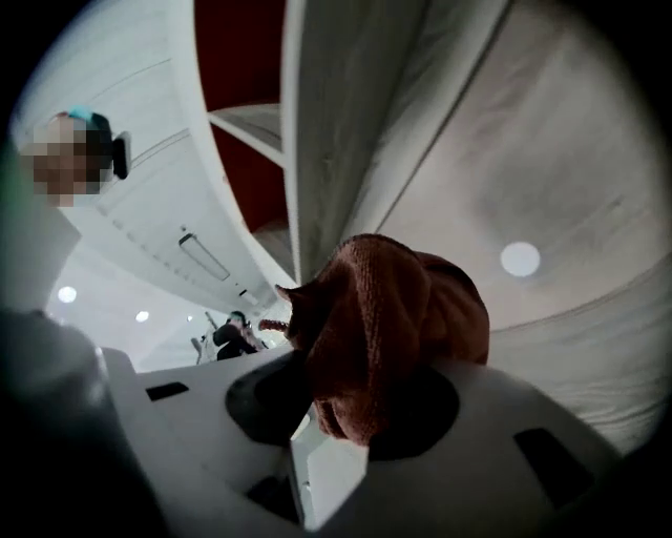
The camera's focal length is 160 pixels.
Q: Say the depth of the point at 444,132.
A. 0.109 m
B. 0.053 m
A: A.
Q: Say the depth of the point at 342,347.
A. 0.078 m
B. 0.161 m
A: A.
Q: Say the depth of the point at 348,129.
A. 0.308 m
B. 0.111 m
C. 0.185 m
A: B.
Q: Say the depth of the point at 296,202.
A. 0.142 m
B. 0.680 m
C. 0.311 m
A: A.
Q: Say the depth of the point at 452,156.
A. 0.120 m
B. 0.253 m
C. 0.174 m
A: A.
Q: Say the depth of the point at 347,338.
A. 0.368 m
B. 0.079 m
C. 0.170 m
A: B.
